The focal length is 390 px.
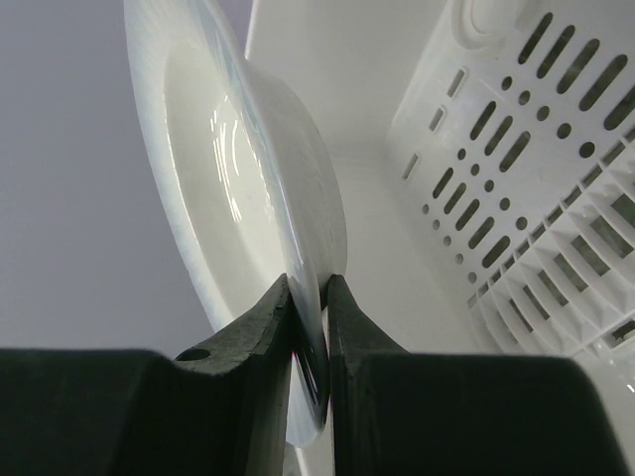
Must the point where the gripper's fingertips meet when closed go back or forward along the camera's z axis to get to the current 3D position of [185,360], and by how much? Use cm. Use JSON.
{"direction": "back", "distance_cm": 7.9}

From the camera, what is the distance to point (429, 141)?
324 millimetres

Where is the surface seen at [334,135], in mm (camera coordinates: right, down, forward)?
(9, -93, 360)

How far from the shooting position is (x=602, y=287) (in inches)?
7.91

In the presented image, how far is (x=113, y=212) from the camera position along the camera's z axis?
464mm

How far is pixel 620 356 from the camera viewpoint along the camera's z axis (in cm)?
19.6

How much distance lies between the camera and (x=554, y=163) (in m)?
0.226

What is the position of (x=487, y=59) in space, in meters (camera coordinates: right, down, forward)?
(0.112, -0.122, 0.267)

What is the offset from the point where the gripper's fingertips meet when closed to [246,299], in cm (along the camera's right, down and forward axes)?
(-4.2, 2.0, 8.6)

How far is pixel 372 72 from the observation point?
1.076 feet

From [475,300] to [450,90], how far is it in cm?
16.1

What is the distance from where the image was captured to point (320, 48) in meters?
0.298

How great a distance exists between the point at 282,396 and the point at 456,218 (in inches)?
9.21

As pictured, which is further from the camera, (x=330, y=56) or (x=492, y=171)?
(x=330, y=56)

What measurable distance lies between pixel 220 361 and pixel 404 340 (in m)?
0.217

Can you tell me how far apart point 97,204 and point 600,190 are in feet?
1.568

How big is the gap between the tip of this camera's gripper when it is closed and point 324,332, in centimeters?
3.2

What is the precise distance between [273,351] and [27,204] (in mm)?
462

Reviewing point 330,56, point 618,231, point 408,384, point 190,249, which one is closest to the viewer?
point 408,384

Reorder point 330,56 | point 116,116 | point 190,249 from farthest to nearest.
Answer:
point 116,116 > point 330,56 > point 190,249

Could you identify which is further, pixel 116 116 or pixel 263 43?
pixel 116 116

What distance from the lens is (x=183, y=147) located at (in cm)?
21.9

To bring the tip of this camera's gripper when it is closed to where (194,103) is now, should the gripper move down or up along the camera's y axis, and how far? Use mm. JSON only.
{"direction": "up", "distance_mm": 87}

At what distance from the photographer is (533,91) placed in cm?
23.7

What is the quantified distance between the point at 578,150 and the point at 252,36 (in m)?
0.224

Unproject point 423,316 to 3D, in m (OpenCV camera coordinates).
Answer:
(0.072, 0.059, 0.285)

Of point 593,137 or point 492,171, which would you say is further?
point 492,171
